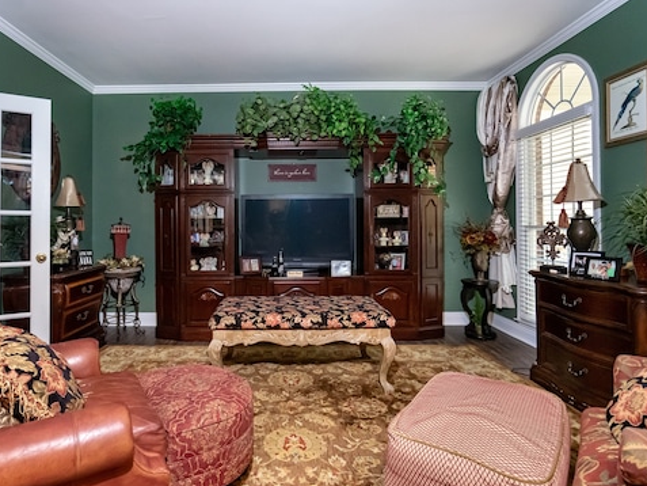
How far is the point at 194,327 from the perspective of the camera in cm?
394

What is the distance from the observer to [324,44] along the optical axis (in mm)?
3497

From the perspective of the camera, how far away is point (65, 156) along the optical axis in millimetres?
3761

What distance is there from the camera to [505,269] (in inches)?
167

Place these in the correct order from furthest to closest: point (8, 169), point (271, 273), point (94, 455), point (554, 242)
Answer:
point (271, 273)
point (554, 242)
point (8, 169)
point (94, 455)

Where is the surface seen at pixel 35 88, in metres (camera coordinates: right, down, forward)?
(-2.66, -1.42, 3.33)

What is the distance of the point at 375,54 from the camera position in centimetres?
378

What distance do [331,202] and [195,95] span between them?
2.01 metres

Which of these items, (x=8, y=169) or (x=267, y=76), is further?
(x=267, y=76)

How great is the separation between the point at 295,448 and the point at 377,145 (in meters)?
3.01

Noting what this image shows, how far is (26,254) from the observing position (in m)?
2.76

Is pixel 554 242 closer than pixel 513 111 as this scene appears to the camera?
Yes

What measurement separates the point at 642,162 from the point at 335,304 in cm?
234

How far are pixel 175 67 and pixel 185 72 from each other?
0.49 ft

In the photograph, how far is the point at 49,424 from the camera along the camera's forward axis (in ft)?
3.42

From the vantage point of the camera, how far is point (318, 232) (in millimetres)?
4287

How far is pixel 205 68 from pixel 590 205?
374 cm

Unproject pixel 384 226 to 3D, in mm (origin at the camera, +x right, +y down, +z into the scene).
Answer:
(641, -188, 4340)

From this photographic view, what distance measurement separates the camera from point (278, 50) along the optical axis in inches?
141

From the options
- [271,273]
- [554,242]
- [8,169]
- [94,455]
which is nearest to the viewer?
[94,455]

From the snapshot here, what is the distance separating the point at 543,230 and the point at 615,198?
779 mm

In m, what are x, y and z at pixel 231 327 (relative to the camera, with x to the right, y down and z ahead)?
(-0.63, 0.57, 2.60)

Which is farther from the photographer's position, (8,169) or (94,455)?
(8,169)
